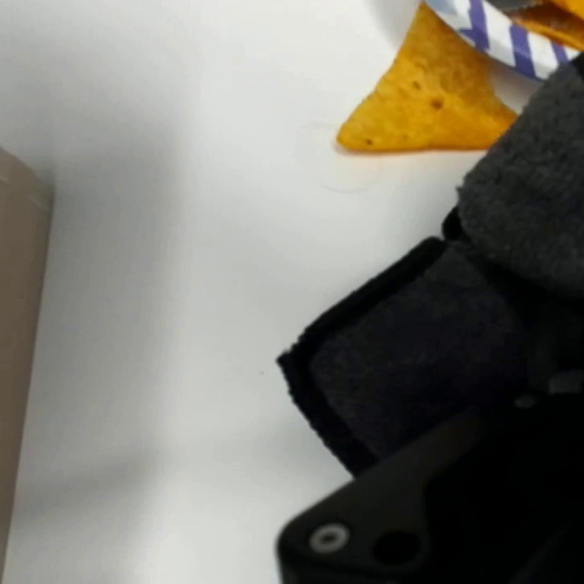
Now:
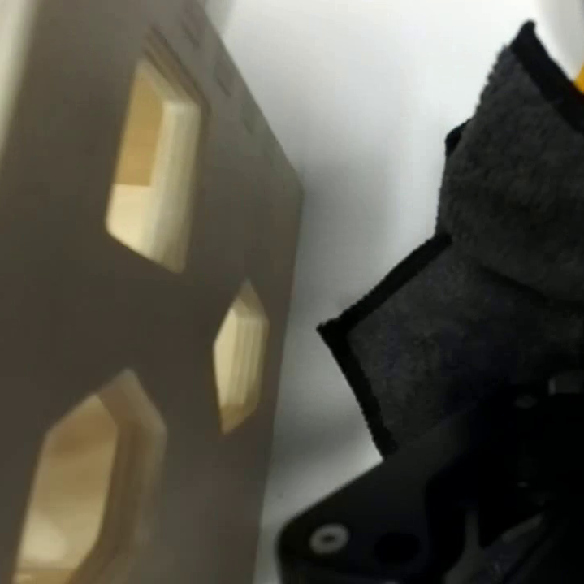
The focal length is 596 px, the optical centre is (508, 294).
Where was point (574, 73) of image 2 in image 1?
[399, 43]
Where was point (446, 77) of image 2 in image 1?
[241, 52]
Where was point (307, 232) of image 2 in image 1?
[59, 244]
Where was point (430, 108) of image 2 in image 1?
[222, 88]
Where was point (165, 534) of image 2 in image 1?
out of view
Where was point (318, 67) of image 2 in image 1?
[75, 43]
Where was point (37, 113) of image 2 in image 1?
out of view
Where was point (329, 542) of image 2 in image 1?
on the gripper
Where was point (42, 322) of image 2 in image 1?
out of view
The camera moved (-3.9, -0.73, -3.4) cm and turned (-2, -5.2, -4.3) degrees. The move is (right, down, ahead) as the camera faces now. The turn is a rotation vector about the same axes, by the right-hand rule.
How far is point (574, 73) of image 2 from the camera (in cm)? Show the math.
Match in image 1: (399, 43)
Lens distortion: small
With the camera's turn undone = (399, 43) rotated by (2, 5.2, 4.3) degrees = (473, 16)
Parallax in x = 473 - 574 = -101 px
Pixels from centre = 473 - 508 = -35 px
Depth = (focal length · move right - pixels from centre · move ahead) / parallax = (596 · (-3.9) - (-35) · (-3.4)) / (-101) = (-2324.4 - 119) / (-101) = -2443.4 / (-101) = 24.2 cm
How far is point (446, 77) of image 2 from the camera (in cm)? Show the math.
Match in image 1: (241, 52)
Lens distortion: small
With the camera's turn undone = (241, 52) rotated by (2, 5.2, 4.3) degrees = (319, 19)
Parallax in x = 319 - 446 = -127 px
Pixels from centre = 319 - 508 = -189 px
Depth = (focal length · move right - pixels from centre · move ahead) / parallax = (596 · (-3.9) - (-189) · (-3.4)) / (-127) = (-2324.4 - 642.6) / (-127) = -2967 / (-127) = 23.4 cm
